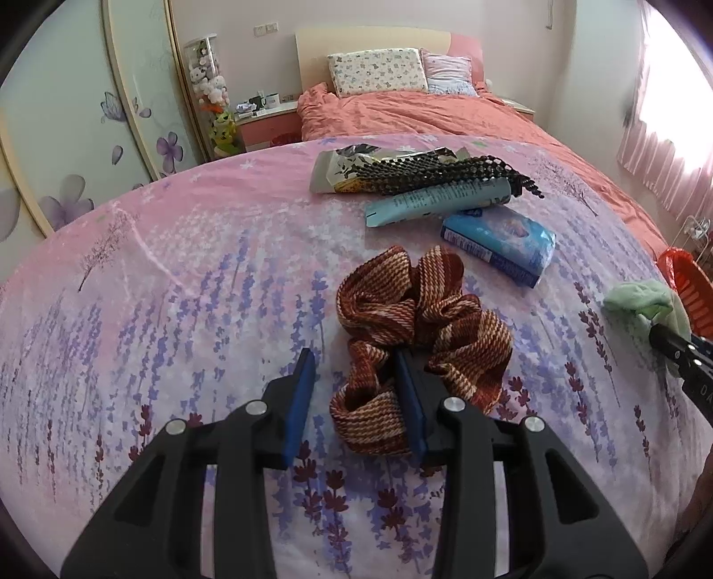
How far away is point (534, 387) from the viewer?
111mm

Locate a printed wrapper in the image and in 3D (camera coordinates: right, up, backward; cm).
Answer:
(339, 169), at (-1.3, 9.9, -20.9)

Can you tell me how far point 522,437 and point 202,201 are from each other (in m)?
0.305

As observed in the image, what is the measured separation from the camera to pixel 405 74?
1414mm

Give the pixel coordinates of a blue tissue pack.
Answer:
(499, 241)

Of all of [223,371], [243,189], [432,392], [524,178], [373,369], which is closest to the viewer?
[432,392]

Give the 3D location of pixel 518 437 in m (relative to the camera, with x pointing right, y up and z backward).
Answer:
(0.049, -0.044, -0.063)

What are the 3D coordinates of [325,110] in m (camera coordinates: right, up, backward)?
(-0.159, 0.932, -1.195)

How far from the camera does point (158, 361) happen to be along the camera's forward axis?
0.425 feet

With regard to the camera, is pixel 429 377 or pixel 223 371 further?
pixel 223 371

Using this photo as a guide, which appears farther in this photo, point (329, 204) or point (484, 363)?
point (329, 204)

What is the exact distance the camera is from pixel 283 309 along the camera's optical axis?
0.150 meters

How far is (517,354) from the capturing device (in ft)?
0.406

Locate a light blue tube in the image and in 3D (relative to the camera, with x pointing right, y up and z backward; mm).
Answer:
(437, 201), at (53, 59, -168)

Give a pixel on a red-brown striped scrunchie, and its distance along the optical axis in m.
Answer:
(419, 312), 0.119 m

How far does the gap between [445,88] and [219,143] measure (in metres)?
1.661

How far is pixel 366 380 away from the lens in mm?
102

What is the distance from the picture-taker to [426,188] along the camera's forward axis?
0.180m

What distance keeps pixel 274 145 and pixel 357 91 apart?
64.3 cm

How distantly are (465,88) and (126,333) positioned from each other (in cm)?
224.2

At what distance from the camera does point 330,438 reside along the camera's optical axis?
4.16 inches
